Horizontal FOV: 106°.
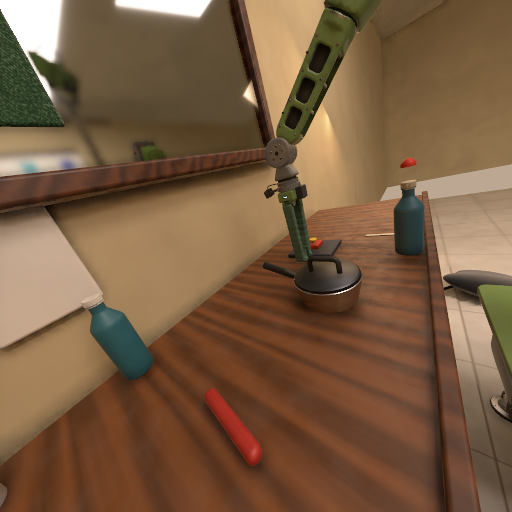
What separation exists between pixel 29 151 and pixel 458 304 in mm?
2022

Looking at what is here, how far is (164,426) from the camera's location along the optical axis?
30.6cm

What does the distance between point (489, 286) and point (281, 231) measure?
839mm

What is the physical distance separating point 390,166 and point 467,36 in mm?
2164

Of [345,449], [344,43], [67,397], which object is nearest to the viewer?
[345,449]

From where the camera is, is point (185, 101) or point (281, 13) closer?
point (185, 101)

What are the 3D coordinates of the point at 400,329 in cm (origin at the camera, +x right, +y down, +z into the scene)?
(26.0, 13.2, 34.1)

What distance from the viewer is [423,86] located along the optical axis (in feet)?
12.631

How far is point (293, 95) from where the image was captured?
44.2 centimetres

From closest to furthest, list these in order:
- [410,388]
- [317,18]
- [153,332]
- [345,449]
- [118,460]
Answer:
[345,449] → [410,388] → [118,460] → [153,332] → [317,18]

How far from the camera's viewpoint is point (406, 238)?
1.711ft

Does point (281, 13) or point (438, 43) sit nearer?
point (281, 13)

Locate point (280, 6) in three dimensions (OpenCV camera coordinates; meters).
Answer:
(0.136, -1.389, 1.057)

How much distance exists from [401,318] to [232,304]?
0.409 meters

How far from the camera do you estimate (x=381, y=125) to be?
160.44 inches

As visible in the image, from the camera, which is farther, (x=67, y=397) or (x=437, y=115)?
(x=437, y=115)

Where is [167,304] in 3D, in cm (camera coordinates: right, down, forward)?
(-27.4, 15.0, 58.7)

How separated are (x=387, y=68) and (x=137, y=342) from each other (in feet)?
20.628

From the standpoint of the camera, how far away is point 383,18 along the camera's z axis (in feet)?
10.580

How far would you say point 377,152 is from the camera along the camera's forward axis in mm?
3688

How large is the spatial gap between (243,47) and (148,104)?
57.9 cm

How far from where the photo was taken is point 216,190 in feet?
2.389

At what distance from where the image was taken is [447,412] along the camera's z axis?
0.215 metres
